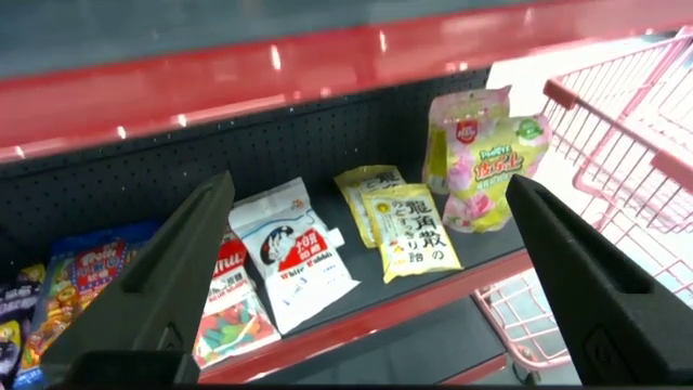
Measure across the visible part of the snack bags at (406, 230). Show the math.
Physical span ~ 12.3 cm
Edges: (375, 239), (441, 221)
Apparent span = sqrt((441 - 375)**2 + (239 - 221)**2) = 68 px
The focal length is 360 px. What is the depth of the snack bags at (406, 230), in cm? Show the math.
Depth = focal length * physical span / apparent span = 360 * 12.3 / 68 = 65.1 cm
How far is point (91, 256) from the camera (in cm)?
55.4
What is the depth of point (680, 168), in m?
0.45
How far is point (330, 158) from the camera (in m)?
0.69
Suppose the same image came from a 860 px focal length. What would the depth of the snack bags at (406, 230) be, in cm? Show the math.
Depth = focal length * physical span / apparent span = 860 * 12.3 / 68 = 155.6 cm
